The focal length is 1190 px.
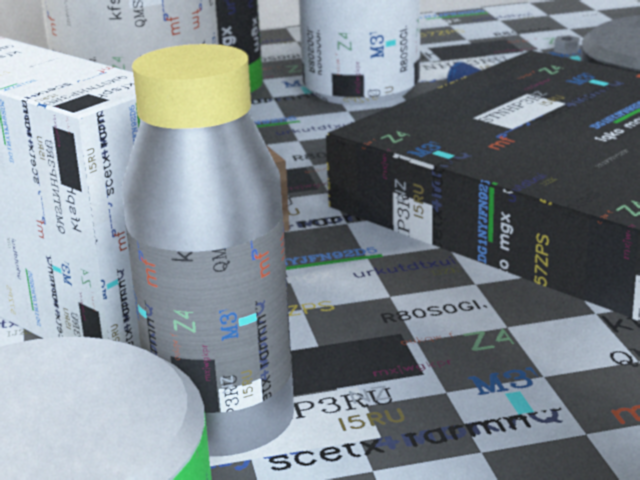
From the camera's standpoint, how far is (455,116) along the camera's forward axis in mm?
486

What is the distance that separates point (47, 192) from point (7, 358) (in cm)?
6.3

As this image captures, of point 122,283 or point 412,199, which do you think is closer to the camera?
point 122,283

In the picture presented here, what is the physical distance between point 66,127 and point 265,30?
15.48 inches

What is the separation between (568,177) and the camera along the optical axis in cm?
42.6

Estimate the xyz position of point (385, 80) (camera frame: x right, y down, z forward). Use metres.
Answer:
(0.032, -0.079, 0.589)

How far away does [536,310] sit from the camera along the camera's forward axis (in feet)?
1.33

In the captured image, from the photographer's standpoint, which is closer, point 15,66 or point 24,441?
point 24,441

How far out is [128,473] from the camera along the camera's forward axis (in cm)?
27.6

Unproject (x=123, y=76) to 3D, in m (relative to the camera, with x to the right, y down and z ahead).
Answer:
(-0.061, -0.051, 0.372)

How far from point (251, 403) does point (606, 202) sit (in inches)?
5.86

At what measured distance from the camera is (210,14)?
52.6 cm

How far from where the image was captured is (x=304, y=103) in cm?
60.5

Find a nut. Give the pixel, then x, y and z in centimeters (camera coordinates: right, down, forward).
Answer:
(566, 44), at (13.6, -10.8, 65.7)

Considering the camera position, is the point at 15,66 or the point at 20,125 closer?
the point at 20,125

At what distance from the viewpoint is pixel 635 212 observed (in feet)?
1.30

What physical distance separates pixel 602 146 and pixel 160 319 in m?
0.20

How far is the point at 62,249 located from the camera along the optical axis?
14.68 inches
